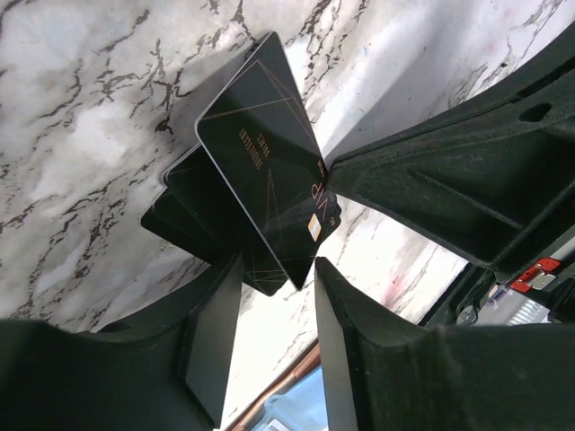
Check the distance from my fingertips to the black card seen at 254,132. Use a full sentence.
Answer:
Distance from the claw tips to the black card seen at 254,132 is estimated at 56mm.
